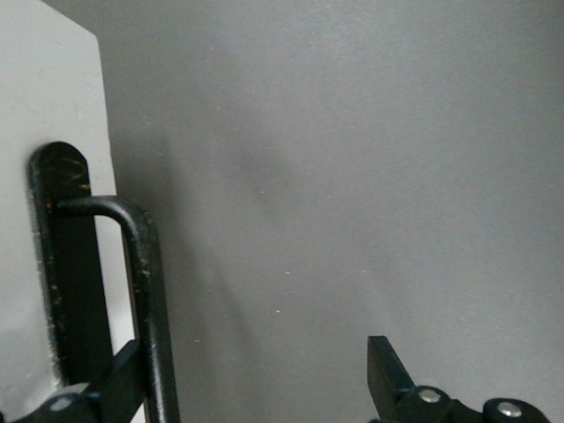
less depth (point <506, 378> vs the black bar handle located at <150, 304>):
black bar handle located at <150, 304>
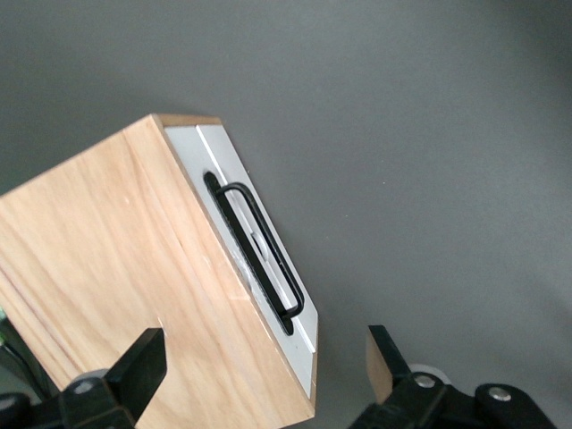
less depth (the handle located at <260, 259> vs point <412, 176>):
handle located at <260, 259>
